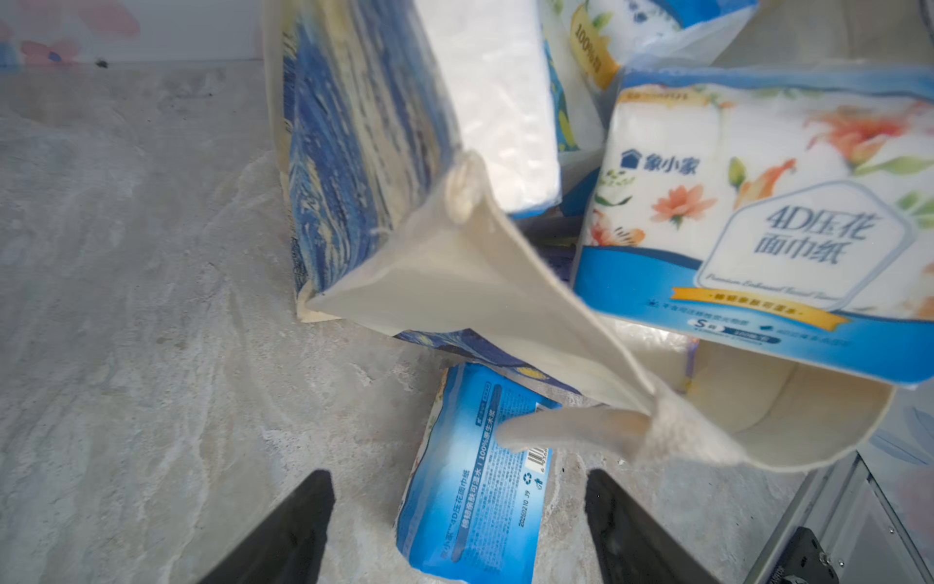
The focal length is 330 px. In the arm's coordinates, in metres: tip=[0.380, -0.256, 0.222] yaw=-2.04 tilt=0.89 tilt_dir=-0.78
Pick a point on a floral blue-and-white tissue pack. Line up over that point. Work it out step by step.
Floral blue-and-white tissue pack: at (757, 240)
Going straight down, the gripper lands at: (376, 450)
Offset right in the picture ~ 0.090 m
Offset up in the picture ~ 0.069 m
Picture right, in the arm's axes = (cos(yaw), sin(yaw)) = (cos(-2.04), sin(-2.04)) = (-0.452, -0.892)
Picture up, in the arm's axes = (-sin(yaw), cos(yaw)) = (0.892, -0.452)
Move = offset right * picture right + offset up * picture up = 0.090 * (-0.452, -0.892) + 0.069 * (0.892, -0.452) = (0.021, -0.111) m
Target = tip + move = (0.380, -0.256) + (0.021, -0.111) = (0.401, -0.367) m
Distance to move = sqrt(0.021**2 + (-0.111)**2) = 0.113 m
Already lined up (within 0.02 m)? 0.113 >= 0.02, so no
